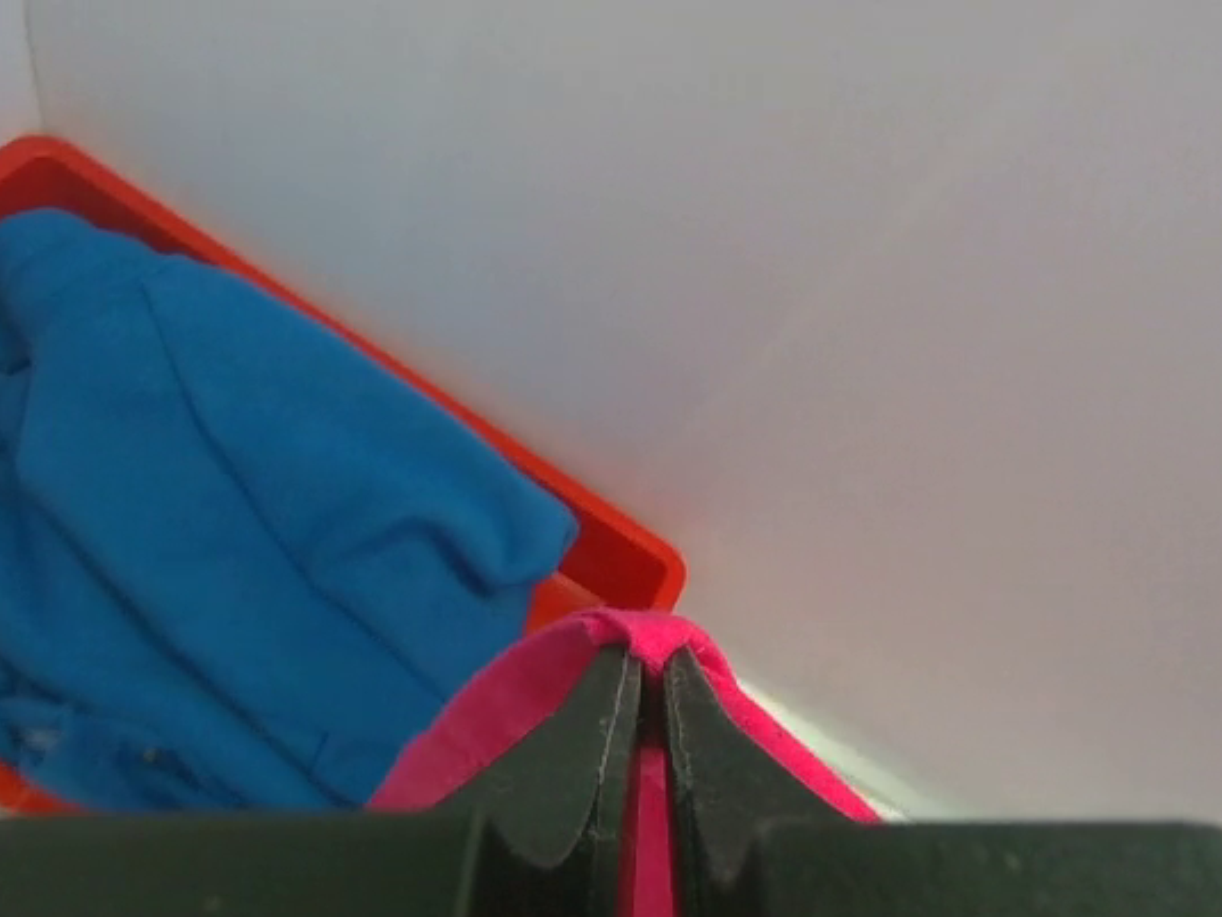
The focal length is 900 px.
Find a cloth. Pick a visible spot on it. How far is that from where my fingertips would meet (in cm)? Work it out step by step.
Where the fingertips would meet: pixel (646, 664), depth ≈ 14.9 cm
Cloth: pixel (233, 560), depth ≈ 42.9 cm
Ahead = object depth - fingertip depth = 42.9 - 14.9 = 28.0 cm
Right of the fingertips ≈ -20.2 cm
Down from the fingertips ≈ -1.6 cm
Straight-line distance = sqrt(ahead^2 + right^2 + down^2) = sqrt(28.0^2 + (-20.2)^2 + (-1.6)^2) = 34.6 cm
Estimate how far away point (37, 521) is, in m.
0.40
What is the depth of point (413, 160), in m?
0.41
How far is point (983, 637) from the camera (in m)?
0.52
